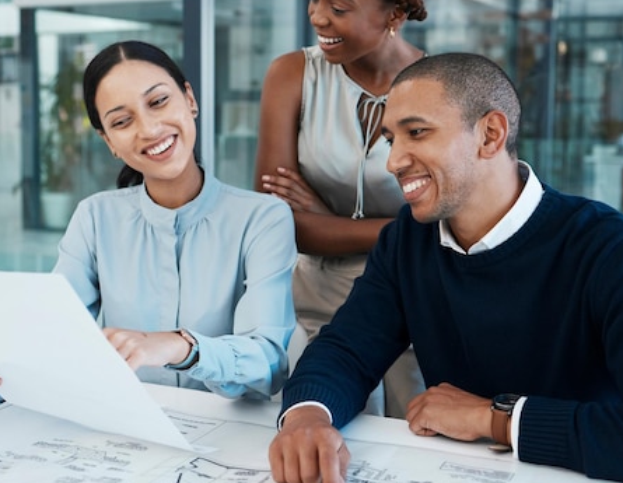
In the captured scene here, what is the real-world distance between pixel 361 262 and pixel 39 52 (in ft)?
9.19

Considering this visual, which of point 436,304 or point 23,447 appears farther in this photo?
point 436,304

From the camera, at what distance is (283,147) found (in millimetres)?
2449

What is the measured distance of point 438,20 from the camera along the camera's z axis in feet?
13.3

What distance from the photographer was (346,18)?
223 cm

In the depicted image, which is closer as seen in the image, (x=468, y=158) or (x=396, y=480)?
(x=396, y=480)

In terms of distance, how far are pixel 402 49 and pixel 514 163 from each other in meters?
0.71

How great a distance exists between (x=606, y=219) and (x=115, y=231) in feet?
3.40

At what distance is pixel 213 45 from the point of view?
3887 mm

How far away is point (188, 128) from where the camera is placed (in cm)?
204

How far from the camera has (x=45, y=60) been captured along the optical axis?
4611 mm

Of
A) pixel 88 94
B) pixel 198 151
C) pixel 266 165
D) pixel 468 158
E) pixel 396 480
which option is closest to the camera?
pixel 396 480

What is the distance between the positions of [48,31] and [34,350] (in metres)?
3.46

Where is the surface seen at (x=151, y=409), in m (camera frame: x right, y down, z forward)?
(-0.24, 0.25, 1.41)

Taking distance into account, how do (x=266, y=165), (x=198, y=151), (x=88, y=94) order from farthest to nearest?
(x=198, y=151) → (x=266, y=165) → (x=88, y=94)

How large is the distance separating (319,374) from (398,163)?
0.42 metres

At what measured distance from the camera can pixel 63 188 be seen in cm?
472

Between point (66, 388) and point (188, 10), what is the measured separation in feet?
8.37

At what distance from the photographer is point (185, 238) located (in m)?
2.04

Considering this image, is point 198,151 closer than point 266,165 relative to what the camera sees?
No

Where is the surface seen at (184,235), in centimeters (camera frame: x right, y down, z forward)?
(-28, -1, 204)

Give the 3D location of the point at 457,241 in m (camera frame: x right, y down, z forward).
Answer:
(0.28, 0.00, 1.81)

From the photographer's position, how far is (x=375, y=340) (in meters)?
1.87
